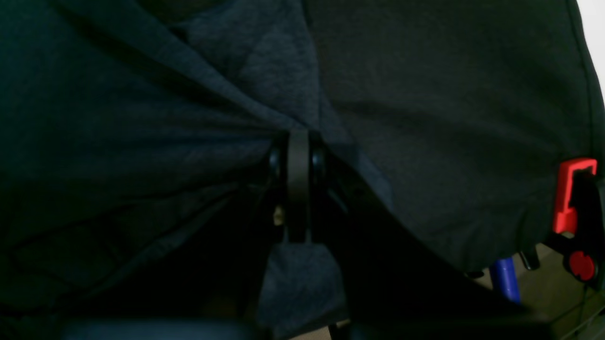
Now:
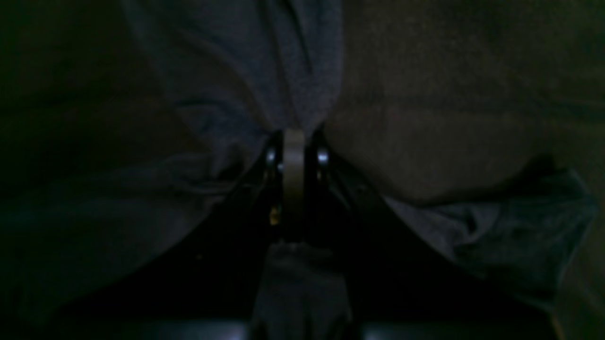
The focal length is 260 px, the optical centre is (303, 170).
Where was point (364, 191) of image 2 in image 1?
on the gripper
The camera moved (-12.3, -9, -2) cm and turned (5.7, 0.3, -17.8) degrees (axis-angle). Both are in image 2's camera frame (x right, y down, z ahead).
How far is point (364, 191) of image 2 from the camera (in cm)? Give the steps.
Same point in image 1: it moves with the camera, so can't triangulate
Depth by eye: about 8.0 cm
